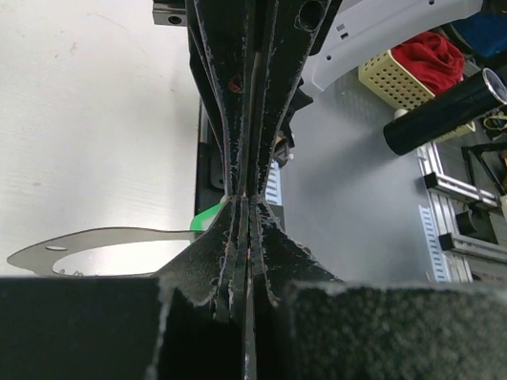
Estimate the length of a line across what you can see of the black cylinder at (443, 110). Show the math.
Real size ≈ 6.3 cm
Opposite edges: (437, 96), (453, 129)
Size in the image = √((453 - 437)² + (129 - 96)²) = 37 px
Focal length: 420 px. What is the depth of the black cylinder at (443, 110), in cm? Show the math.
Depth = focal length × real size / size in the image = 420 × 6.3 / 37 = 71.5 cm
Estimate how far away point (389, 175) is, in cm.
76.2
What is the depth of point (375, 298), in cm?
3.3
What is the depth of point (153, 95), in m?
0.521
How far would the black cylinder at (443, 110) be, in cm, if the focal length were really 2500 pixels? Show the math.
Depth = focal length × real size / size in the image = 2500 × 6.3 / 37 = 425.7 cm
